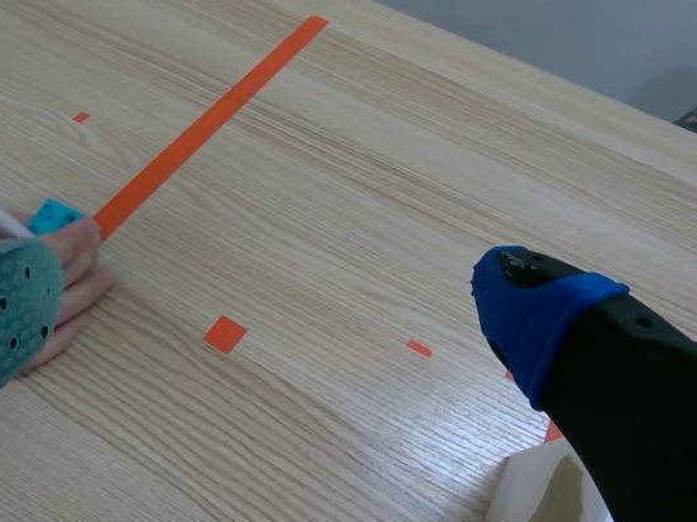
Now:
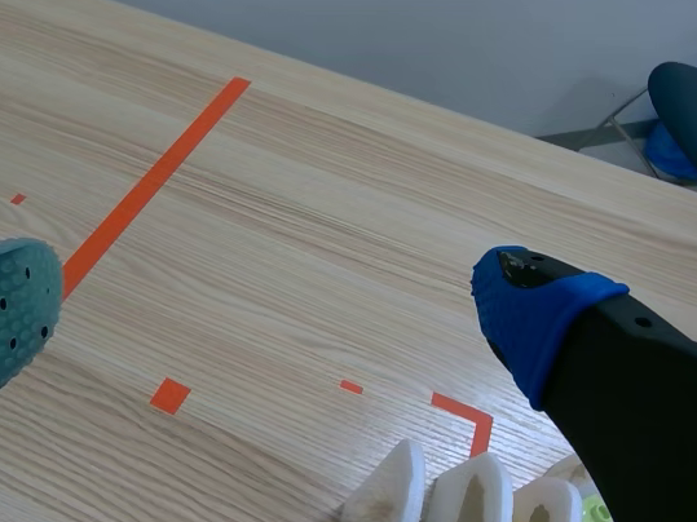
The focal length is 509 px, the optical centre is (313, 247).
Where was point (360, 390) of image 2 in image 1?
[428, 353]
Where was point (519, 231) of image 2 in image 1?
[612, 205]
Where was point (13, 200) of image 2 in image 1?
[76, 118]
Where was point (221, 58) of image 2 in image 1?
out of view
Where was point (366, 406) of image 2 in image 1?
[434, 370]
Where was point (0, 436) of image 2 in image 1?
[47, 353]
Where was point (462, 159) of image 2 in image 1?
[553, 123]
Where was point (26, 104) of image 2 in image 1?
[95, 23]
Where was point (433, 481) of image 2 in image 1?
[504, 459]
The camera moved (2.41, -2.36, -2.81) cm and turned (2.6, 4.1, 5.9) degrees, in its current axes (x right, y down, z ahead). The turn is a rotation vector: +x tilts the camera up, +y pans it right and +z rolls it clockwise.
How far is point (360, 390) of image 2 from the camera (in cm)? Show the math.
Match in image 1: (428, 353)
Lens distortion: small
With the camera's turn undone = (428, 353) rotated by (-2.6, -4.1, -5.9) degrees = (403, 365)
Disparity in x = 403 - 360 = 43 px
Pixels from centre = 403 - 313 = 90 px
Depth = (focal length × move right - pixels from centre × move ahead) / disparity = (509 × 2.41 - 90 × (-2.81)) / 43 = (1226.69 - (-252.9)) / 43 = 1479.59 / 43 = 34.4 cm
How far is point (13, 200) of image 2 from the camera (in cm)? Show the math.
Match in image 1: (76, 118)
Lens distortion: small
With the camera's turn undone = (76, 118) rotated by (-2.6, -4.1, -5.9) degrees = (21, 165)
Disparity in y = 165 - 200 = -35 px
Pixels from centre = 165 - 247 = -82 px
Depth = (focal length × move down - pixels from centre × move ahead) / disparity = (509 × (-2.36) - (-82) × (-2.81)) / (-35) = (-1201.24 - 230.42) / (-35) = -1431.66 / (-35) = 40.9 cm
